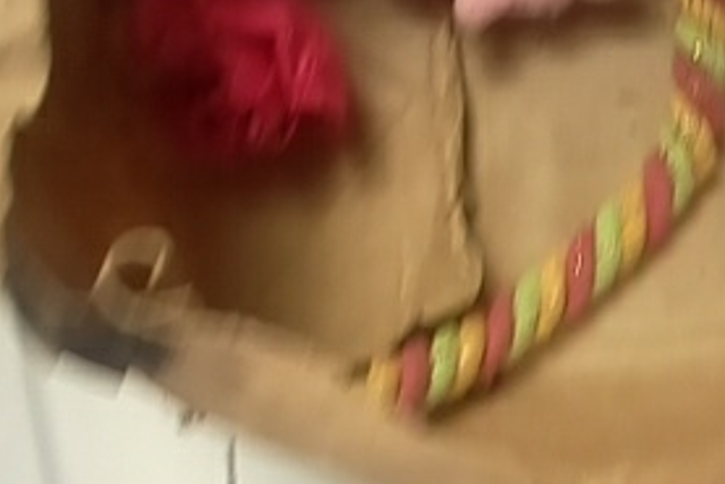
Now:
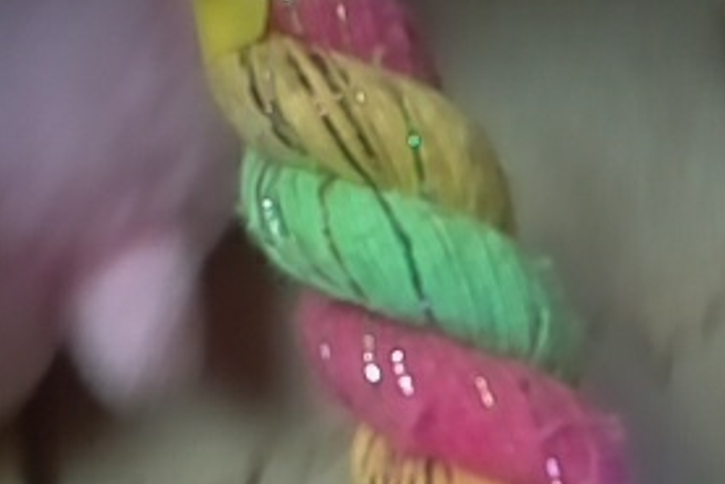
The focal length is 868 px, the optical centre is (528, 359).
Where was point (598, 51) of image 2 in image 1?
out of view
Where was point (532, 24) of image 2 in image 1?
out of view
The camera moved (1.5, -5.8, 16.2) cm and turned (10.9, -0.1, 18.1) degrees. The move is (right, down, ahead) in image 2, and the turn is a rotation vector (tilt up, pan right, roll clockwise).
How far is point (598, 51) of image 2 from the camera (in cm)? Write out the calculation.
In image 1: out of view, so can't triangulate
Estimated depth ≈ 10.9 cm
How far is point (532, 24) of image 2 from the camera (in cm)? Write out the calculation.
In image 1: out of view, so can't triangulate
Estimated depth ≈ 10.9 cm
